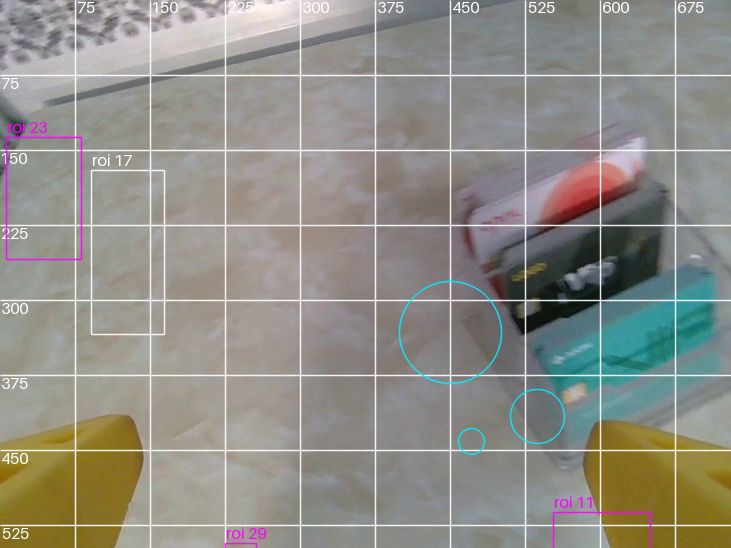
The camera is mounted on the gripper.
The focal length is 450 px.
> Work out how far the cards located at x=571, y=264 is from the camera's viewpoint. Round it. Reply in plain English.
21 cm from the camera.
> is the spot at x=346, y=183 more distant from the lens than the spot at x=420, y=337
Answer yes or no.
Yes
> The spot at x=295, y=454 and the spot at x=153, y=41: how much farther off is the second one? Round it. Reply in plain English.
Depth difference is 22 cm.
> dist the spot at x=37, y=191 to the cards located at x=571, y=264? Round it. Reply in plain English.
About 44 cm apart.
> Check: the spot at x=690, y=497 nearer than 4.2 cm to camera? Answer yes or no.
No
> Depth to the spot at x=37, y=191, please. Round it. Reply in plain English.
It's about 40 cm away.
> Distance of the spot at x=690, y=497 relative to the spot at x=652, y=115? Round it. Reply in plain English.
My estimate is 34 cm.
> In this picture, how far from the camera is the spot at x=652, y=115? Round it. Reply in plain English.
I'd estimate 32 cm.
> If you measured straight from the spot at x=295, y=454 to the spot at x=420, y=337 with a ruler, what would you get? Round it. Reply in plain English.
It's about 9 cm.
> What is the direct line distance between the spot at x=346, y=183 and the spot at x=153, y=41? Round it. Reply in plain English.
I get 29 cm.
